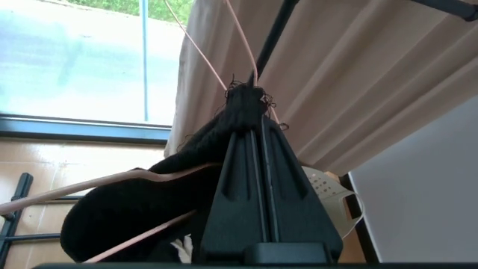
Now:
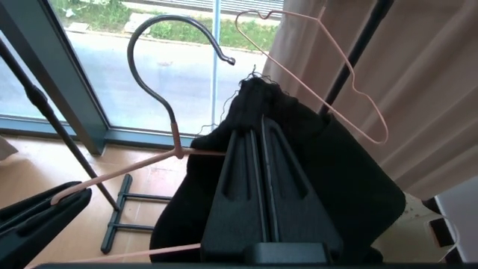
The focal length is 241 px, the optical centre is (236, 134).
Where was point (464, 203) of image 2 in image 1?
[370, 177]
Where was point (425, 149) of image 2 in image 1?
[341, 133]
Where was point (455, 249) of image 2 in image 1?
[362, 218]
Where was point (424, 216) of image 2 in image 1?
[339, 193]
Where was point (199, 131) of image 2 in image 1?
[120, 118]
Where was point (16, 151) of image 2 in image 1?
out of view
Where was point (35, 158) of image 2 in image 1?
out of view
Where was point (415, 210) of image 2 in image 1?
[332, 188]
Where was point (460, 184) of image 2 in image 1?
[368, 162]
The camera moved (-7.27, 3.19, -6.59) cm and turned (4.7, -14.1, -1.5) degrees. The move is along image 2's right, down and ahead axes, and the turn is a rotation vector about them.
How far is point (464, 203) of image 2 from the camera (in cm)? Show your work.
In image 1: (370, 177)
Lens distortion: too large to triangulate
Depth ~ 122.8 cm
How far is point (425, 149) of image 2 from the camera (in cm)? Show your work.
In image 1: (341, 133)
Lens distortion: small
Without the rotation = (341, 133) rotated by (-4.7, 14.1, 1.5) degrees = (422, 158)
Disparity in y = 158 - 149 = 9 px, too small to triangulate
Depth ~ 95.1 cm
